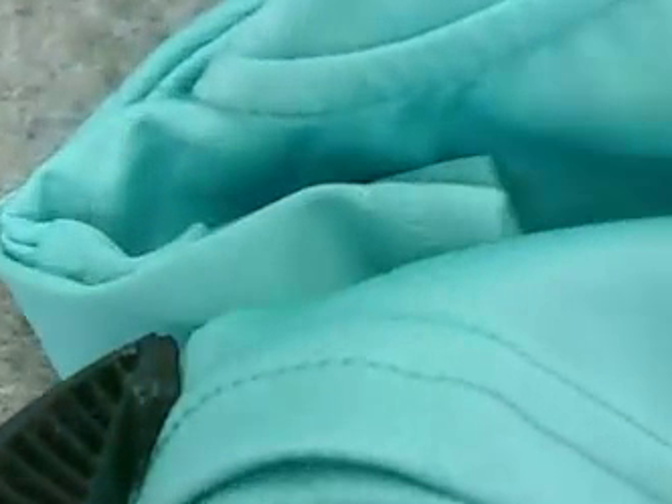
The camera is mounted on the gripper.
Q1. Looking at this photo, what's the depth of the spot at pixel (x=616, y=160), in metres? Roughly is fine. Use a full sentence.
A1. In this image, the depth of the spot at pixel (x=616, y=160) is roughly 0.13 metres.

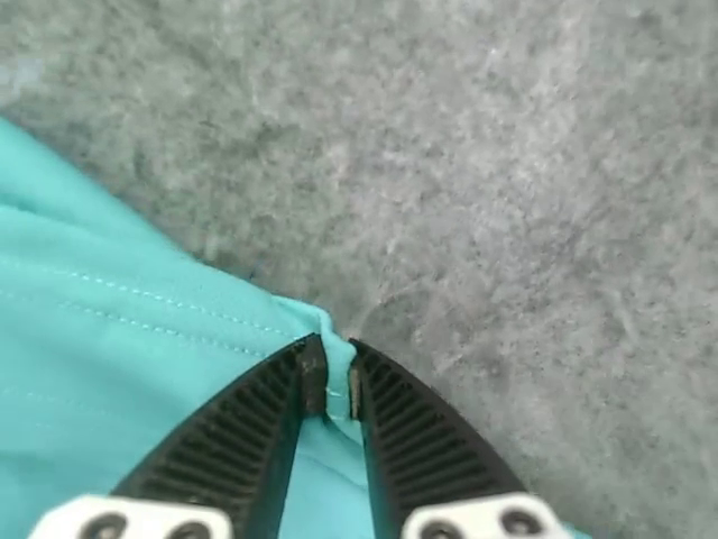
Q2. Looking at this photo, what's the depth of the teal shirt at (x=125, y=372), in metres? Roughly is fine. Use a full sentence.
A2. In this image, the depth of the teal shirt at (x=125, y=372) is roughly 0.12 metres.

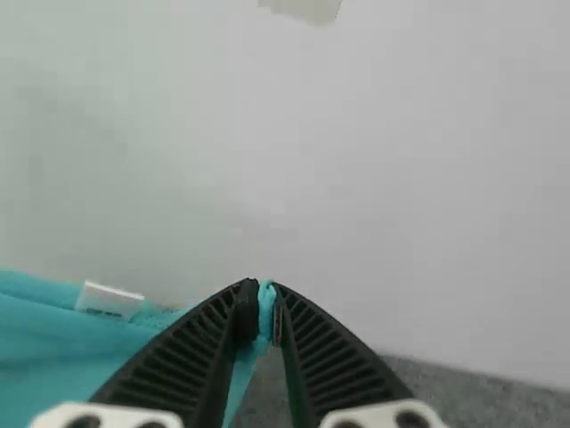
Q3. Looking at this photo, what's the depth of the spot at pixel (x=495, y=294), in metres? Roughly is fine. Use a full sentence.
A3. In this image, the depth of the spot at pixel (x=495, y=294) is roughly 0.43 metres.

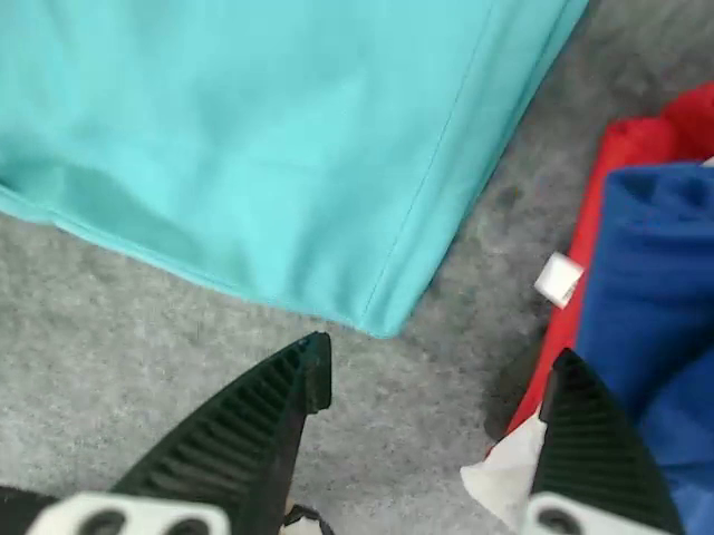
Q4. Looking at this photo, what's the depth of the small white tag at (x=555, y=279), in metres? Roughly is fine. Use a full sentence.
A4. In this image, the depth of the small white tag at (x=555, y=279) is roughly 0.18 metres.

